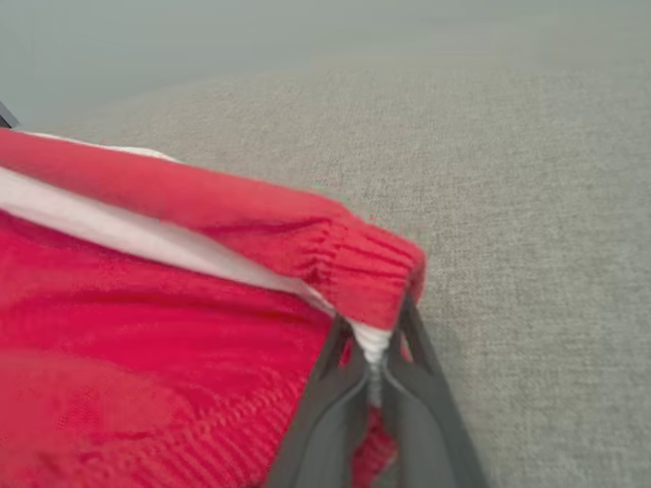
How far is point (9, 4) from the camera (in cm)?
57.1

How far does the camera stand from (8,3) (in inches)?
22.43

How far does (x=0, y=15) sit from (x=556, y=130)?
0.686 meters

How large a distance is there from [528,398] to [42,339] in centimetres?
13.2

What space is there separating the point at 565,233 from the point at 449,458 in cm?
8.6

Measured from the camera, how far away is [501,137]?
162 mm

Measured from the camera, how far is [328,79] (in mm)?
246

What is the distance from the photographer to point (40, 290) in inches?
5.88

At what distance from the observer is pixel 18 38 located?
60.7 centimetres

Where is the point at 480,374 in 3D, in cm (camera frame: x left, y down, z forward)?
(-3.6, 3.0, 10.5)

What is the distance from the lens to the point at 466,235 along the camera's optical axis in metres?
0.134

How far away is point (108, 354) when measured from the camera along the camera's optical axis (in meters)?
0.131

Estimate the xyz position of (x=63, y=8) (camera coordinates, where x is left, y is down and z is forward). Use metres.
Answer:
(0.312, -0.282, 0.565)

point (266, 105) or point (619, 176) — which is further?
point (266, 105)

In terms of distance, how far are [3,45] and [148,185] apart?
0.653 metres

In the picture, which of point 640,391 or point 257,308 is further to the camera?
point 257,308

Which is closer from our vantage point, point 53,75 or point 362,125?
point 362,125
